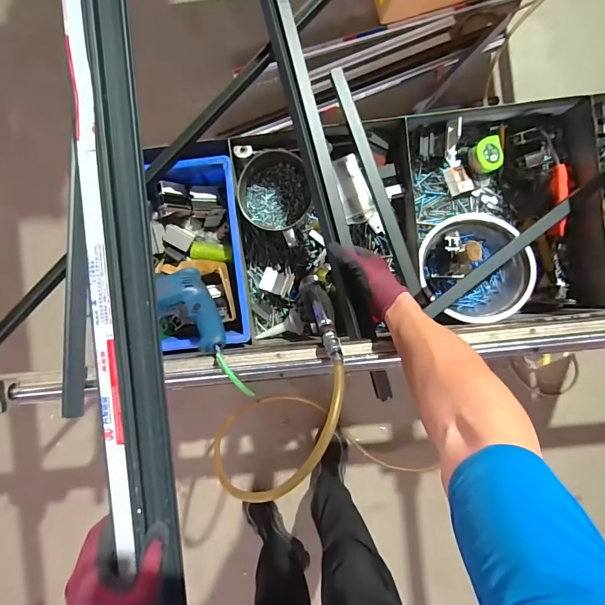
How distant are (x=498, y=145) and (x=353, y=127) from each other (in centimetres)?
30.2

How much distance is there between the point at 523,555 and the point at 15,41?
83.19 inches

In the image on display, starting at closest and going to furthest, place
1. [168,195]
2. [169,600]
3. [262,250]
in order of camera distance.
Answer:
[169,600]
[168,195]
[262,250]

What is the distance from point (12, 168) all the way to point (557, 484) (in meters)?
1.640

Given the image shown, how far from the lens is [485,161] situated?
770mm

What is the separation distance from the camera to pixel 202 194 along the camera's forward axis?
0.728m

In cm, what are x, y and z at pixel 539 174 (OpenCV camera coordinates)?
(48.3, -26.3, 80.2)

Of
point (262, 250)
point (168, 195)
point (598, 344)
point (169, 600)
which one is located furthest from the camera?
point (262, 250)

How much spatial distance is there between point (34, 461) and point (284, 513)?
0.857 metres

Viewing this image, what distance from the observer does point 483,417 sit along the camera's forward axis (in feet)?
1.233

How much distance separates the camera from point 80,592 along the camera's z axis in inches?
14.42

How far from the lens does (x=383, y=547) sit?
48.42 inches

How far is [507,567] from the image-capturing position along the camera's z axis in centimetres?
26.2

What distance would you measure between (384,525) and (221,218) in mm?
1093

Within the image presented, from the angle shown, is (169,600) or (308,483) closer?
(169,600)

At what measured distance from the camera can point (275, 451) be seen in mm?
1286

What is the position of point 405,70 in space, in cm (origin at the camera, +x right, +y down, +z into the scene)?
(34.3, -78.4, 128.4)

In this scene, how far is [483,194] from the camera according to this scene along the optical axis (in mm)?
798

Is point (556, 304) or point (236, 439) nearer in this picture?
point (556, 304)

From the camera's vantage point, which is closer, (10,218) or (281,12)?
(281,12)

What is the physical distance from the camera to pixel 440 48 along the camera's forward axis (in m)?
1.270

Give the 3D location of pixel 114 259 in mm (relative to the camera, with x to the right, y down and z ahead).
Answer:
(-202, -46, 393)

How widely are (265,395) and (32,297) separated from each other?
2.527 feet
